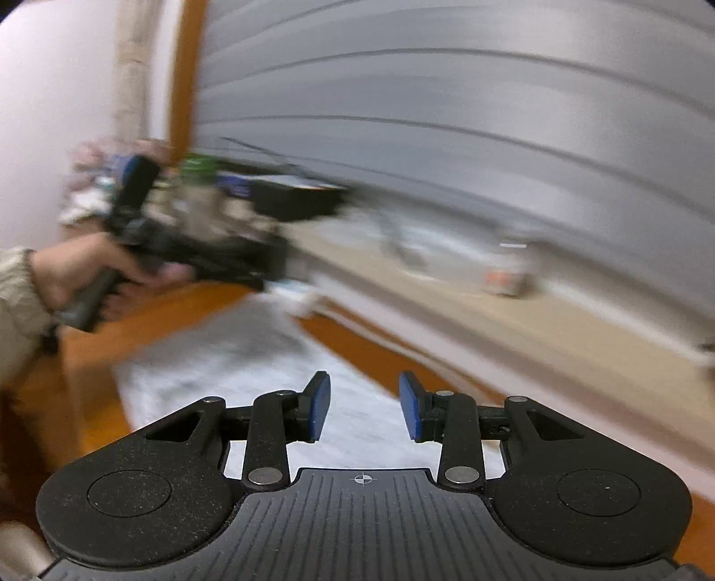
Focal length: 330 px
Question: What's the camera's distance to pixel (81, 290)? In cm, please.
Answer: Depth: 23.3 centimetres.

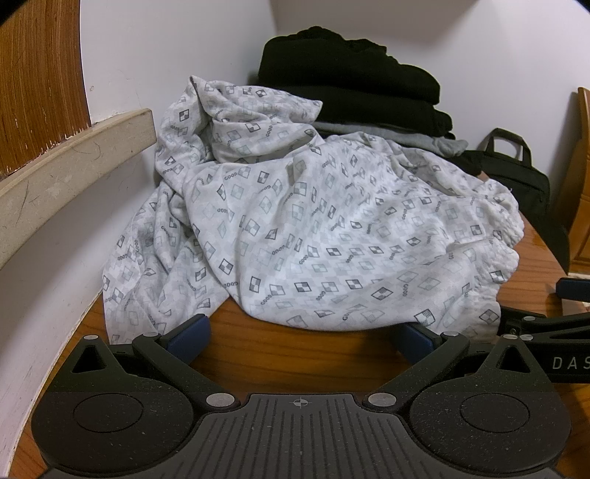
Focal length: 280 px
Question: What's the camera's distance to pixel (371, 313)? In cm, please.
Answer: Depth: 12.6 centimetres.

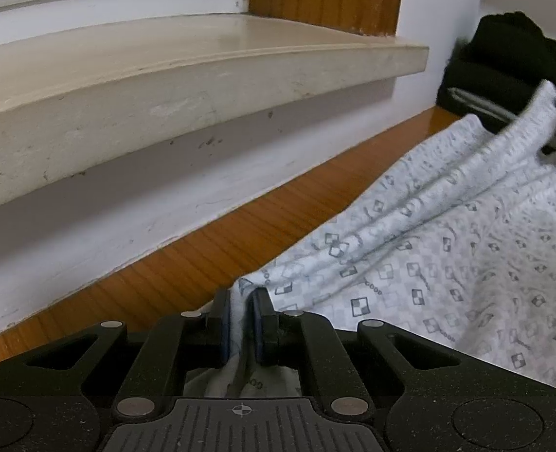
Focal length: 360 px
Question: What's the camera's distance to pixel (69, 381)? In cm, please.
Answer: Depth: 6.0 centimetres.

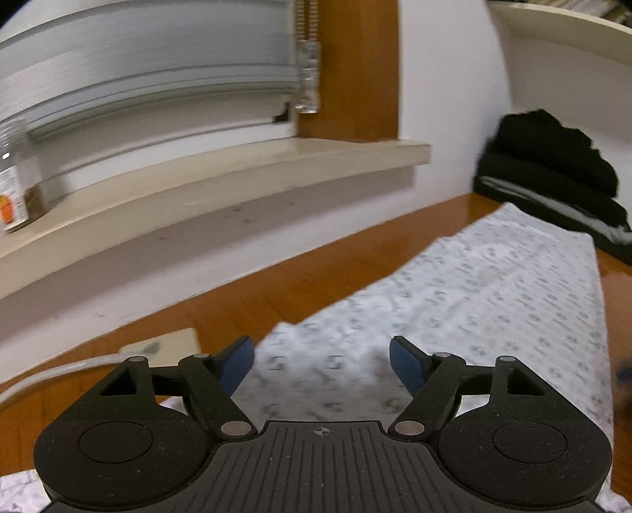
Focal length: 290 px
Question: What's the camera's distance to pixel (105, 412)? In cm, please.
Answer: Depth: 5.2 centimetres.

